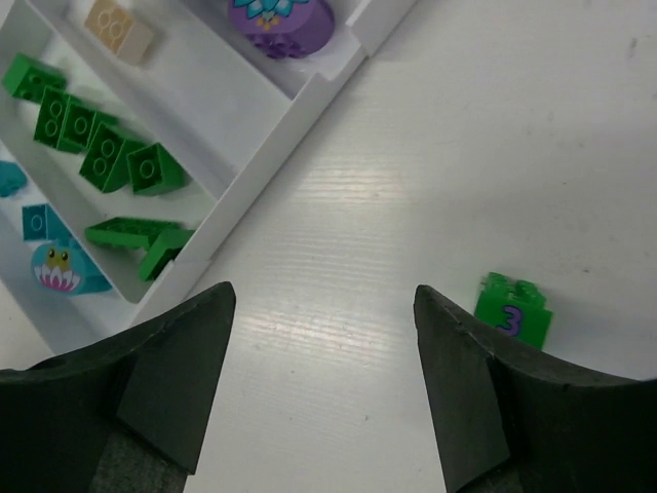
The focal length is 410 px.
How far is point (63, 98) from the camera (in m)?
0.33
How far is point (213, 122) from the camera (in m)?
0.30
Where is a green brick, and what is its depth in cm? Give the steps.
Location: (511, 307)
Endpoints: (481, 290), (549, 322)
Size in the image = √((549 − 481)² + (322 − 290)²) = 75 px
Actual size ≈ 3.1 cm
Distance = focal length × actual size / size in the image = 410 × 3.1 / 75 = 16.9 cm
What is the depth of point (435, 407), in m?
0.12
